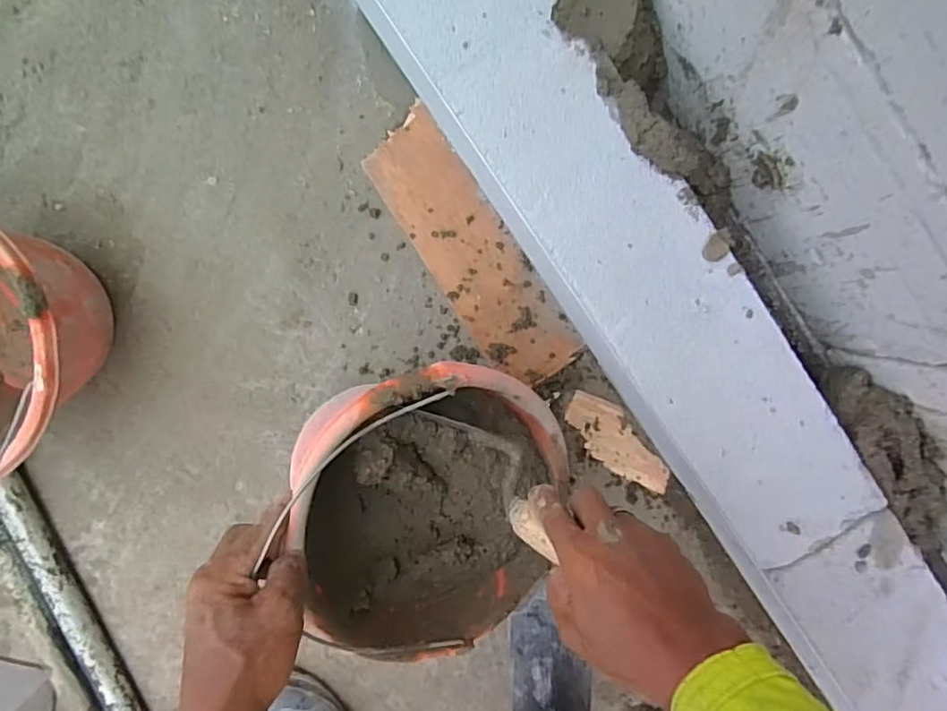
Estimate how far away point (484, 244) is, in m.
0.58
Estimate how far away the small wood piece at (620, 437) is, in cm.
61.8
